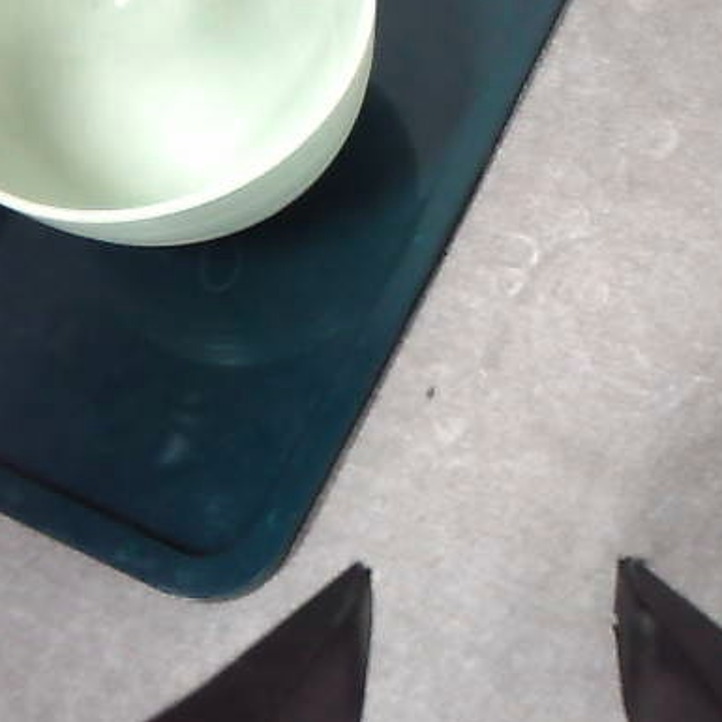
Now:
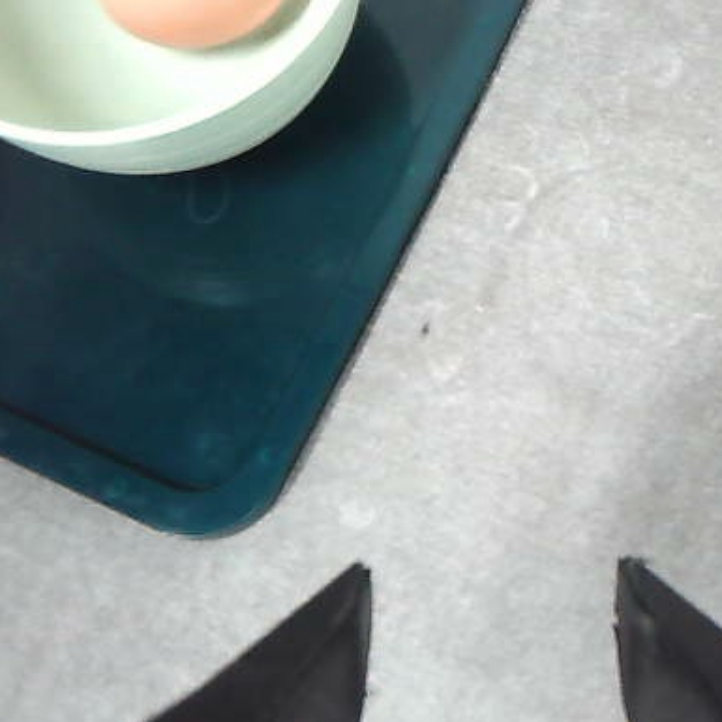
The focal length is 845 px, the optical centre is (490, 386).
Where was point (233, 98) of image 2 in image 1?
[247, 176]
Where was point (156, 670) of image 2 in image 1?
out of view
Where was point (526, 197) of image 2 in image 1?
[528, 264]
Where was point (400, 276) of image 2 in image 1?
[406, 341]
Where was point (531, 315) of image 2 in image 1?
[534, 379]
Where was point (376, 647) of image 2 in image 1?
[379, 709]
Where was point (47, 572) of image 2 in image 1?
[57, 635]
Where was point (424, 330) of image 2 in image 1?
[430, 394]
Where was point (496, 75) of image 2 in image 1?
[499, 148]
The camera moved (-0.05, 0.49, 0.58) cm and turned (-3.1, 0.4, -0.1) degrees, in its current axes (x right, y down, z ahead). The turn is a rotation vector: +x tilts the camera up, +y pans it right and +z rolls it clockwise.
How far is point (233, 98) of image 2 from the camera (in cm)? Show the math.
In image 1: (247, 176)
Lens distortion: small
With the camera's turn undone = (247, 176) rotated by (3.1, -0.4, 0.1) degrees = (237, 126)
Parallax in y = 126 - 98 = 28 px
Pixels from centre = 126 - 386 = -260 px
Depth = (focal length * move down - pixels from centre * move ahead) / parallax = (845 * 0.49 - (-260) * 0.58) / 28 = (414.05 - (-150.8)) / 28 = 564.85 / 28 = 20.2 cm
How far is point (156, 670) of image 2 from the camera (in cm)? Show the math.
In image 1: out of view, so can't triangulate
Estimated depth ~ 23.9 cm
